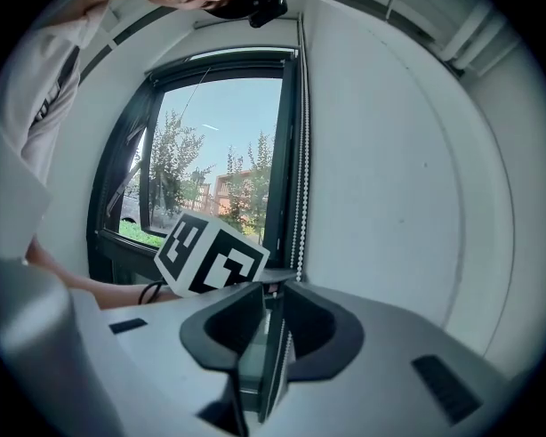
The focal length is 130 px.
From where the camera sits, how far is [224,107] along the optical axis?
46.2 centimetres

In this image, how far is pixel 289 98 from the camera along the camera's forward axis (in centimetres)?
31.4

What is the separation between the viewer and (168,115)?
0.463 metres

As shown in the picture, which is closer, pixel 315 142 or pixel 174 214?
pixel 315 142

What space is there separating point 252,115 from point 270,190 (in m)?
0.411

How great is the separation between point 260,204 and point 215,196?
186mm

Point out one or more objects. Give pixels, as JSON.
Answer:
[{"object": "beads", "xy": [279, 346]}]

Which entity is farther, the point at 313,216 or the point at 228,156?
the point at 228,156

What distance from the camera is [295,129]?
0.902ft

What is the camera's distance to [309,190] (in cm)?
25.2

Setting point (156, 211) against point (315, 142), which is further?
point (156, 211)

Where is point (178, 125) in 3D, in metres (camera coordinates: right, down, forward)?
(-0.444, -0.436, 0.473)

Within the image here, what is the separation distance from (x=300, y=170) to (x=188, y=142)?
53.8 cm

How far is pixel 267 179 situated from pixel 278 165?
0.691 feet

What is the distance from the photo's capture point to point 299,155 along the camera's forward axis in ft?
0.856

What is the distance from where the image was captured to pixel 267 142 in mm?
480

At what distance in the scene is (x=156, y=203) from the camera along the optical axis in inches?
20.83

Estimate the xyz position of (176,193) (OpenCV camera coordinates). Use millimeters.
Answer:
(-432, -110, 521)
